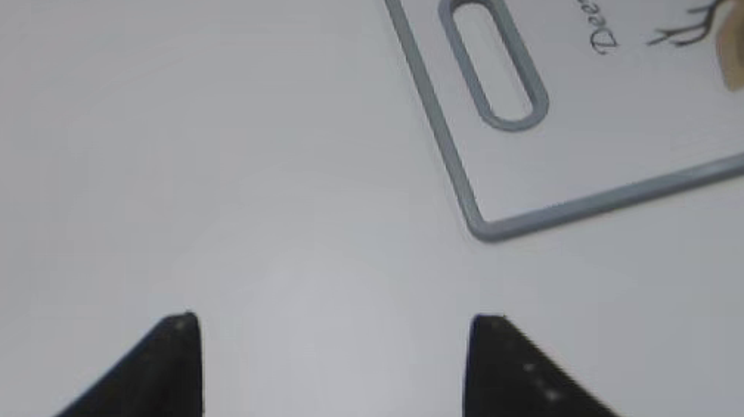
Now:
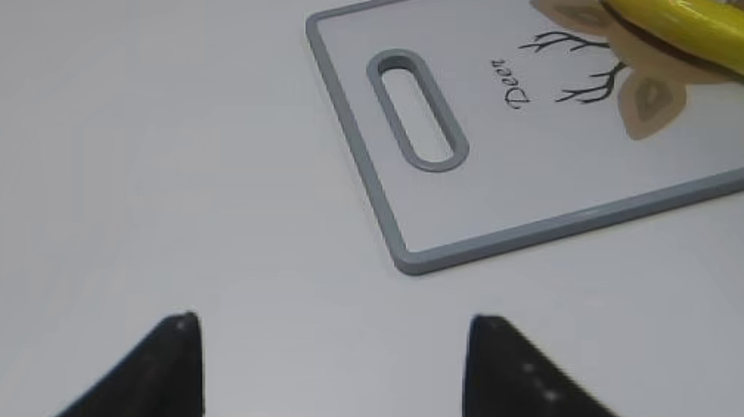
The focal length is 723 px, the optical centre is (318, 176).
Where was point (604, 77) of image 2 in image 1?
[703, 13]
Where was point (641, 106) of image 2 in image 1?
[741, 50]
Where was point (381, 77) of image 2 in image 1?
[453, 16]
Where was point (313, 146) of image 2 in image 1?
[384, 99]
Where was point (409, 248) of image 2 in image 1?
[483, 215]
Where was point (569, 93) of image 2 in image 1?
[662, 34]
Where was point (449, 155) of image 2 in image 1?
[528, 111]
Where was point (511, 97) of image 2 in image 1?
[597, 40]
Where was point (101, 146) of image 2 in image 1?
[170, 101]
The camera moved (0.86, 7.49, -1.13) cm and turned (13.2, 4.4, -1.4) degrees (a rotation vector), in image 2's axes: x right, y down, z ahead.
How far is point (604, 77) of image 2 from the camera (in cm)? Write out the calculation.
Match in image 1: (703, 13)
Lens distortion: small
With the camera's turn undone = (703, 13) rotated by (-13.2, -4.4, 1.4) degrees = (628, 193)
Shift in y = 193 - 77 = 116 px
Pixels from centre = 193 - 176 = 17 px
Depth = (focal length × move down - pixels from centre × move ahead) / shift = (723 × 7.49 - 17 × (-1.13)) / 116 = (5415.27 - (-19.21)) / 116 = 5434.48 / 116 = 46.8 cm
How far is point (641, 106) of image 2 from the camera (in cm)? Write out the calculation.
Match in image 1: (741, 50)
Lens distortion: small
With the camera's turn undone = (741, 50) rotated by (-13.2, -4.4, 1.4) degrees = (666, 229)
Shift in y = 229 - 106 = 123 px
Pixels from centre = 229 - 176 = 53 px
Depth = (focal length × move down - pixels from centre × move ahead) / shift = (723 × 7.49 - 53 × (-1.13)) / 123 = (5415.27 - (-59.89)) / 123 = 5475.16 / 123 = 44.5 cm
